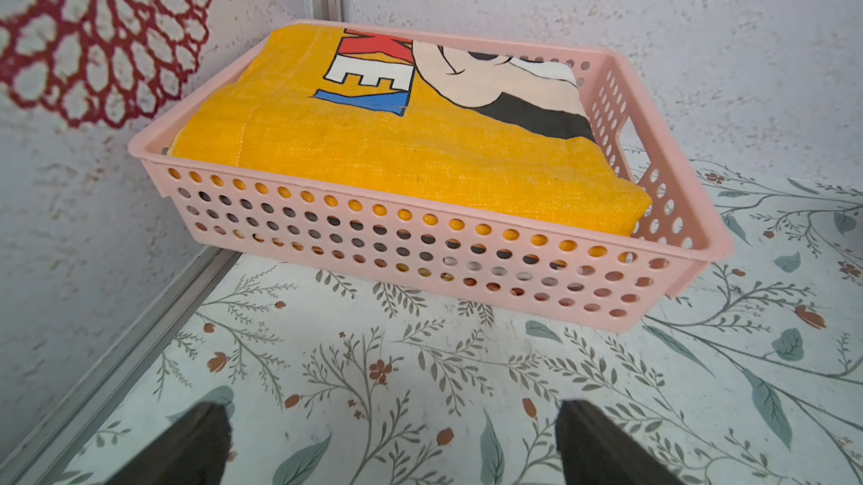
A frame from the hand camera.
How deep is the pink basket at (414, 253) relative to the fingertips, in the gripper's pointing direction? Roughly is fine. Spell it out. five inches
